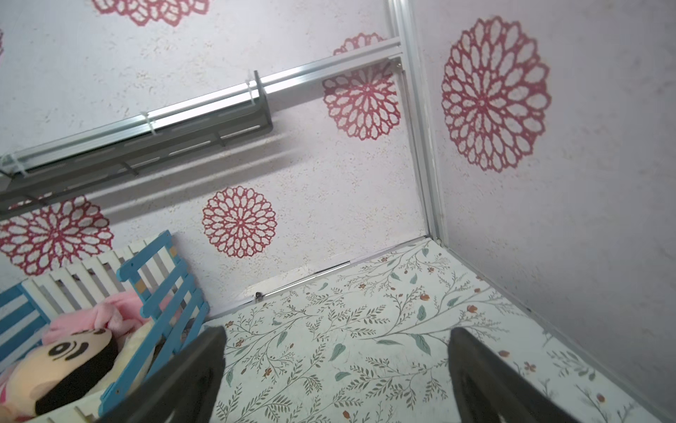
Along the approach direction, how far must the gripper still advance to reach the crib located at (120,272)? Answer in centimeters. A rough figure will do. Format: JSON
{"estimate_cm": 23}

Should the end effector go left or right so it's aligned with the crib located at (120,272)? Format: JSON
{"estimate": "left"}

